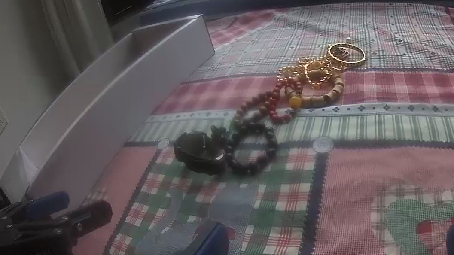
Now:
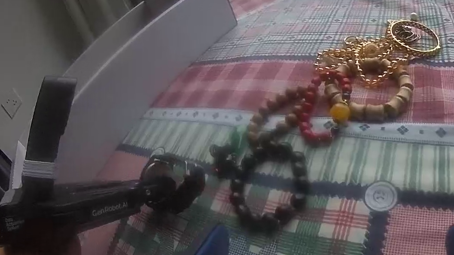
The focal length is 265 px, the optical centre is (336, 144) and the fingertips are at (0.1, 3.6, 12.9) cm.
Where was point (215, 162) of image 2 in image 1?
[212, 139]
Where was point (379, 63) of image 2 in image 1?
[321, 72]
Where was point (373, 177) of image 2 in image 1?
[317, 135]
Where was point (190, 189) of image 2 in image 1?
[195, 157]
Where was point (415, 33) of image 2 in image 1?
[348, 51]
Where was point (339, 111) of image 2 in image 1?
[294, 101]
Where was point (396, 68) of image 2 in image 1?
[332, 74]
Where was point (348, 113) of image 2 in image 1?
[300, 102]
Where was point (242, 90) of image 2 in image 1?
[226, 97]
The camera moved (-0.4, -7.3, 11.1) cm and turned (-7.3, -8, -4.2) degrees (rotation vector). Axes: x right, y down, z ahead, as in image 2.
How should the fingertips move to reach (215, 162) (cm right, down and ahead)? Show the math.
Same point in image 1: (212, 139)
Lens distortion: large, but it mostly cancels out here
Corrected for the turn = (212, 139) rotated by (7.3, 8, 4.2) degrees = (255, 99)
Disparity in y = 99 - 162 = -63 px
Pixels from centre = 99 - 144 = -45 px
Depth = (focal length * move down - pixels from centre * move ahead) / disparity = (265 * (-7.3) - (-45) * 11.1) / (-63) = (-1934.5 - (-499.5)) / (-63) = -1435 / (-63) = 22.8 cm
Right of the camera ≈ -11.2 cm
Down from the camera ≈ 1.7 cm
Offset = (right, down, depth) - fingertips = (-11.2, 1.7, 22.8) - (0.1, 3.6, 12.9) = (-11.3, -1.9, 9.9) cm
Between the fingers? no
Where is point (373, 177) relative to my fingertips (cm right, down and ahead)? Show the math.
Same point in image 1: (317, 135)
Lens distortion: small
Corrected for the turn = (317, 135) rotated by (7.3, 8, 4.2) degrees = (356, 101)
Disparity in y = 101 - 177 = -76 px
Pixels from centre = 101 - 144 = -43 px
Depth = (focal length * move down - pixels from centre * move ahead) / disparity = (265 * (-7.3) - (-43) * 11.1) / (-76) = (-1934.5 - (-477.3)) / (-76) = -1457.2 / (-76) = 19.2 cm
Right of the camera = (x - centre x) * depth / focal length = (373 - 336) * 19.2 / 265 = 2.7 cm
Down from the camera = (y - centre y) * depth / focal length = (177 - 144) * 19.2 / 265 = 2.4 cm
Offset = (right, down, depth) - fingertips = (2.7, 2.4, 19.2) - (0.1, 3.6, 12.9) = (2.6, -1.2, 6.3) cm
Between the fingers? no
